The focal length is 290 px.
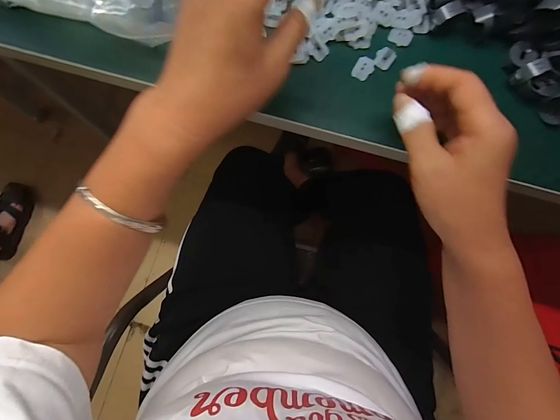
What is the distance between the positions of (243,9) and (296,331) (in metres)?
0.335

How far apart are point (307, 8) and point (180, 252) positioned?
426 millimetres

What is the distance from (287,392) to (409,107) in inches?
10.30

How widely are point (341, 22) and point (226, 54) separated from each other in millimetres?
189

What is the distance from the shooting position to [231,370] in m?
0.302

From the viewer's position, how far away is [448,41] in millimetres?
308

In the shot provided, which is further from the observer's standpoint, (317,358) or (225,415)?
(317,358)

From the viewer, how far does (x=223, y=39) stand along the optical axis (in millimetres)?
158

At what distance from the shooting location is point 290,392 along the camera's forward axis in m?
0.262

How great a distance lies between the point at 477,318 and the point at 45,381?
32.2 cm

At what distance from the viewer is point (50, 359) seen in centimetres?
18.6

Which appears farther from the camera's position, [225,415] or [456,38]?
[456,38]

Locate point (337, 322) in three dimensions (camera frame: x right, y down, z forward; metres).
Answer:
(0.079, 0.158, 0.404)

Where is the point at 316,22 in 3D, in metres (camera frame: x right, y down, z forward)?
(0.035, -0.186, 0.296)

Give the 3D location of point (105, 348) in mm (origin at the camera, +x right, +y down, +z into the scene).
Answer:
(-227, 181, 361)

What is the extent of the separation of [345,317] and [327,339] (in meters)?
0.083

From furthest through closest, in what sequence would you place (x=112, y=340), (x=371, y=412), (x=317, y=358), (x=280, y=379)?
(x=112, y=340) > (x=317, y=358) > (x=280, y=379) > (x=371, y=412)

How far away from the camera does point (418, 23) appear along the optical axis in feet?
0.995

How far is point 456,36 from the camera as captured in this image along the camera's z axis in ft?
0.997

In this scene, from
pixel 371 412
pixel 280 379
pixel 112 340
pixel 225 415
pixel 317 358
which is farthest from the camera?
pixel 112 340

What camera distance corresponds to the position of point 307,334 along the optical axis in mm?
359

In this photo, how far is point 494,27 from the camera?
300 mm
